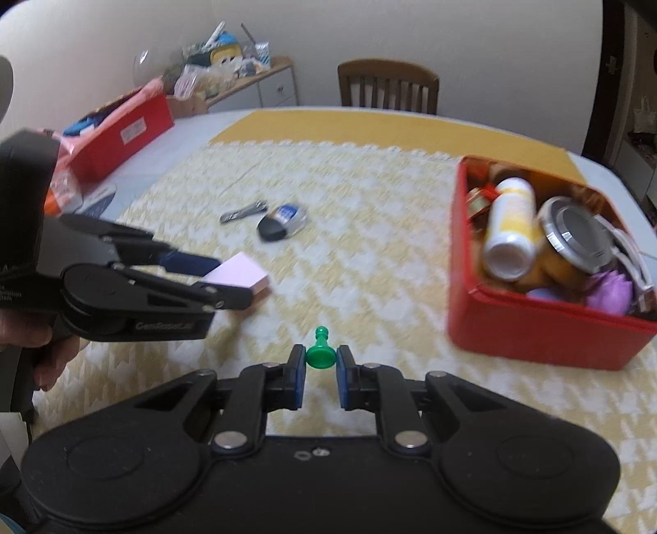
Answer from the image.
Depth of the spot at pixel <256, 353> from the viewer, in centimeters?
21.8cm

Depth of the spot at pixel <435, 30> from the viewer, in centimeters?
78.4cm

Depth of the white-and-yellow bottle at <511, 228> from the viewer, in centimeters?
20.3cm

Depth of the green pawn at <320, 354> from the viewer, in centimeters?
13.5cm

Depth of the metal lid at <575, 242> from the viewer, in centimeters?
16.3cm

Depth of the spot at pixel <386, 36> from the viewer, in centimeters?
87.0cm

